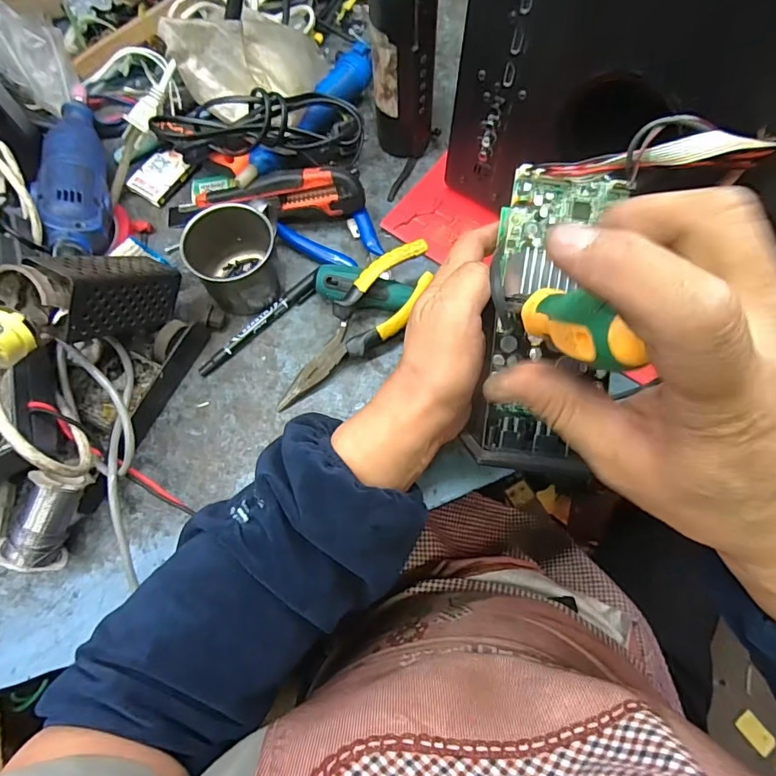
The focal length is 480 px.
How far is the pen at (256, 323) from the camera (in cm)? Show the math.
Opposite edges: (199, 373), (315, 280)
Physical size across the line of sight ≈ 12.4 cm
Size in the image = √((315 − 199)² + (373 − 280)²) = 149 px
Distance = focal length × physical size / size in the image = 480 × 12.4 / 149 = 39.9 cm
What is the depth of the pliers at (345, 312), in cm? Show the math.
Opposite edges: (412, 242), (283, 411)
Physical size across the line of sight ≈ 16.6 cm
Size in the image = √((412 − 283)² + (411 − 242)²) = 213 px
Distance = focal length × physical size / size in the image = 480 × 16.6 / 213 = 37.4 cm
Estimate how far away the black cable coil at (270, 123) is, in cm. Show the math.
Opposite edges: (149, 127), (363, 127)
Physical size across the line of sight ≈ 17.4 cm
Size in the image = 363 − 149 = 214 px
Distance = focal length × physical size / size in the image = 480 × 17.4 / 214 = 39.0 cm
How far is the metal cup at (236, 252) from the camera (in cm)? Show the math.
Opposite edges: (230, 203), (231, 314)
Physical size across the line of sight ≈ 9.0 cm
Size in the image = √((231 − 230)² + (314 − 203)²) = 111 px
Distance = focal length × physical size / size in the image = 480 × 9.0 / 111 = 38.9 cm
